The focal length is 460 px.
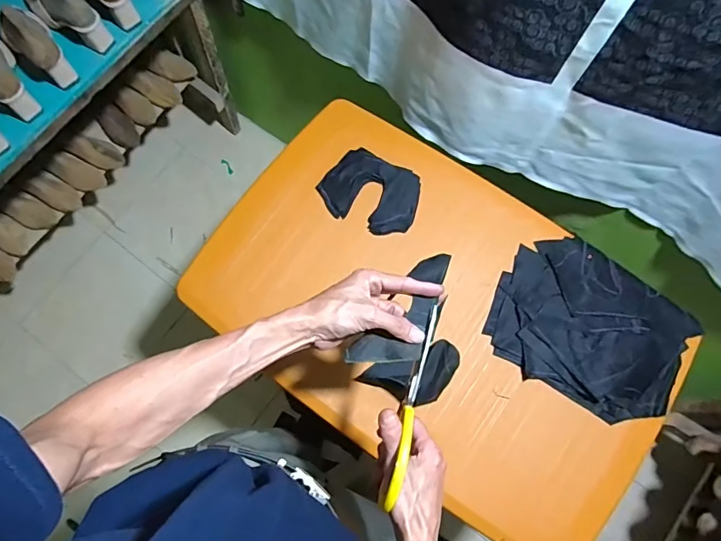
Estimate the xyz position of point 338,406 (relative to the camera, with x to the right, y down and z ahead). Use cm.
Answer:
(-3.6, 21.3, 69.2)

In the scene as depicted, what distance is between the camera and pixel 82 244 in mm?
1536

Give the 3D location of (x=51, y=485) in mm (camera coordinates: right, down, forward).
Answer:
(-185, 129, 250)

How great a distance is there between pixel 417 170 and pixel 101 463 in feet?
2.186

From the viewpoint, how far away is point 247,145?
163.8 cm

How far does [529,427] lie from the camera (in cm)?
72.3

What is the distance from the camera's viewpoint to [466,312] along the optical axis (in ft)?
2.491

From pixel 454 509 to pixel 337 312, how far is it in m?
0.415

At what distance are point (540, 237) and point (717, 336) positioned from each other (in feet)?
2.165

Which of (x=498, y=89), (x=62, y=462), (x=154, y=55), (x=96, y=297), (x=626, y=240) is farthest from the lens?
(x=96, y=297)

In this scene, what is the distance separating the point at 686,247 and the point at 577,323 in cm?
33.2

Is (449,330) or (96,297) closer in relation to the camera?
(449,330)

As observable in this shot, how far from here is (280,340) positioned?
0.453 m

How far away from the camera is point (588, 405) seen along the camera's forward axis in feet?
2.384

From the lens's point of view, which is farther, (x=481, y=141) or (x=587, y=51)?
(x=481, y=141)

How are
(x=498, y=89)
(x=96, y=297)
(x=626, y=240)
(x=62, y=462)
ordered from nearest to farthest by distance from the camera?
(x=62, y=462), (x=498, y=89), (x=626, y=240), (x=96, y=297)

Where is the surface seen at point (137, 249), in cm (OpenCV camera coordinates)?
(-80.8, -7.2, 159.1)

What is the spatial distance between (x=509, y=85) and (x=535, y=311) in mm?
354

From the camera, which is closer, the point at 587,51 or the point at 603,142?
the point at 587,51

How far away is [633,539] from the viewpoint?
54.10 inches

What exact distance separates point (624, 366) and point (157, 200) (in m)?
1.523

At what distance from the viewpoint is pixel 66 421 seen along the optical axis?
33.3cm

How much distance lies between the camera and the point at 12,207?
1240 millimetres
